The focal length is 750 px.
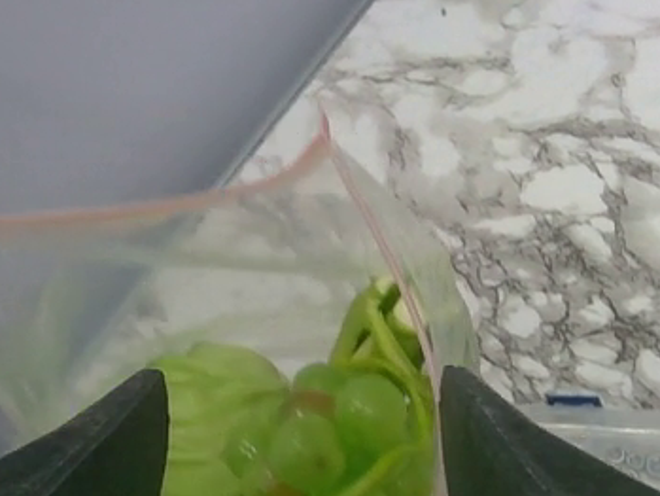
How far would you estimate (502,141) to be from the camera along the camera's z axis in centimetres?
54.0

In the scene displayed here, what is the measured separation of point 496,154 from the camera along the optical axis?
0.536m

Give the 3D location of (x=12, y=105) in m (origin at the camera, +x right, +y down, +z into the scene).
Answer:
(-0.233, -0.104, 0.549)

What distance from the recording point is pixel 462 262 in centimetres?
50.1

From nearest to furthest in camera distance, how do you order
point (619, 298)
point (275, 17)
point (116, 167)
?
point (619, 298)
point (116, 167)
point (275, 17)

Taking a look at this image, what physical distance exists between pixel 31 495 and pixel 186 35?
0.588 metres

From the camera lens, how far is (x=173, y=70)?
0.630 m

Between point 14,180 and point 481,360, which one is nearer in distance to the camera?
point 481,360

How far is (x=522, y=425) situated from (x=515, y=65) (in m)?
0.506

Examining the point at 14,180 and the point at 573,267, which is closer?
the point at 573,267

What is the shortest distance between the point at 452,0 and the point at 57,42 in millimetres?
323

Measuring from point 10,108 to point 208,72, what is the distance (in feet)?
0.571

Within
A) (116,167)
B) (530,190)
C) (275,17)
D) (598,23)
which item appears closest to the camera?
(530,190)

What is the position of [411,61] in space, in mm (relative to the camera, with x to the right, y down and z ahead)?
(68, -154, 625)

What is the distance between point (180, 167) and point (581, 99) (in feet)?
1.123

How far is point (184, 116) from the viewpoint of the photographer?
65.2cm

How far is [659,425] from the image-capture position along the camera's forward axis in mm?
390

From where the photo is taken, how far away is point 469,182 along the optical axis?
533 mm

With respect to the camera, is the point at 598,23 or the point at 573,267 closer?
the point at 573,267

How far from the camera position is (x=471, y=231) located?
1.676ft

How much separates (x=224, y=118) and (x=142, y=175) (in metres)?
0.093

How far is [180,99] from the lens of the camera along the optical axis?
64.4 centimetres

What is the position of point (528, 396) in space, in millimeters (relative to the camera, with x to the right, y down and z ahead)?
(117, 88, 433)
